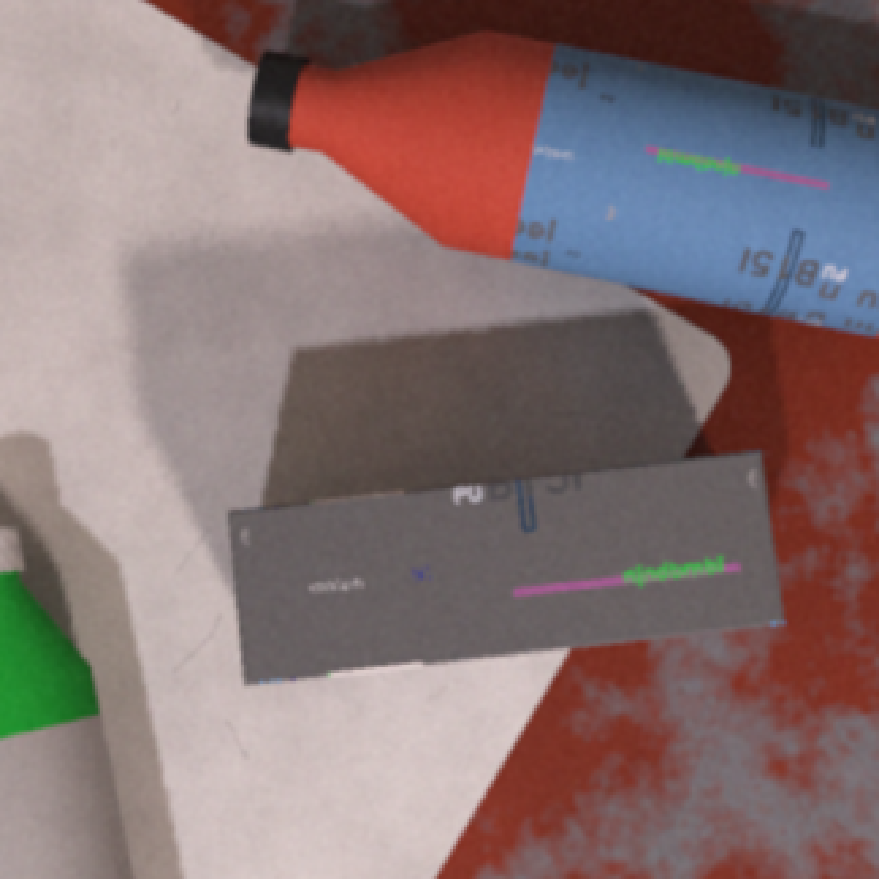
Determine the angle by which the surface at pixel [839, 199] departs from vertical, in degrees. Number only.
82

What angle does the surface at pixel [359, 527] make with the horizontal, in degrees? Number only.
0

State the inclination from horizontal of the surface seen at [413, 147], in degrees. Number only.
37

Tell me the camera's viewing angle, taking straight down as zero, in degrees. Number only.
6

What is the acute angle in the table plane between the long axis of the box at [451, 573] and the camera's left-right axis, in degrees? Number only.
6

